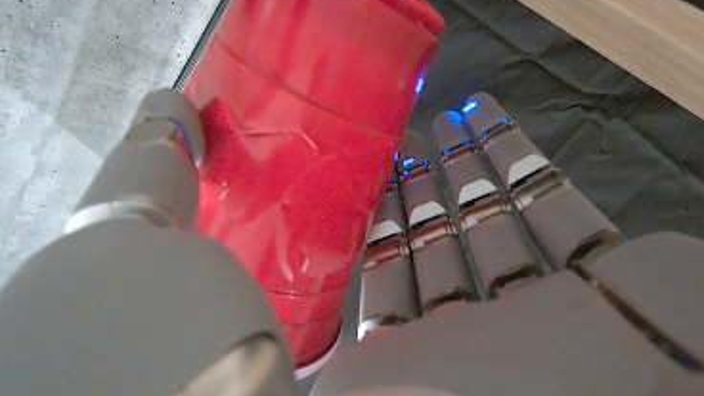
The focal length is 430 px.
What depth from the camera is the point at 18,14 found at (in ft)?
2.810

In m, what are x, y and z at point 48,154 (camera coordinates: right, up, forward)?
(-0.692, 0.092, 1.049)

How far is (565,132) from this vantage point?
22.70 inches

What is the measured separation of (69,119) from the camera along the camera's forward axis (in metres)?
1.030

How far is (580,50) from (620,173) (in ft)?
0.541

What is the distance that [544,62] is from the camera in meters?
0.593

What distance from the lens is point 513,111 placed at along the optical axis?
618 millimetres

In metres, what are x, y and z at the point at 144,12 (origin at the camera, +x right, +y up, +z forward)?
(-0.450, 0.374, 0.987)

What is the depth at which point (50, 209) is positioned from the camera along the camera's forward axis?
113.6 centimetres

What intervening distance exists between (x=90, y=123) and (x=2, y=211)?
27.6 cm

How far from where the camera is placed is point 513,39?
0.619 metres

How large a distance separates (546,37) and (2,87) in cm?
102.0

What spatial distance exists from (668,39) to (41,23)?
1.044 meters

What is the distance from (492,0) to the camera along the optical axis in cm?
63.9

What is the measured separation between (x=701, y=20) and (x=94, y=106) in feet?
3.717

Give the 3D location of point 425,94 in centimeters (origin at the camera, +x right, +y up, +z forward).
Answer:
(12.5, 15.7, 70.1)

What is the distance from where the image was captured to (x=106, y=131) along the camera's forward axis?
3.597 feet
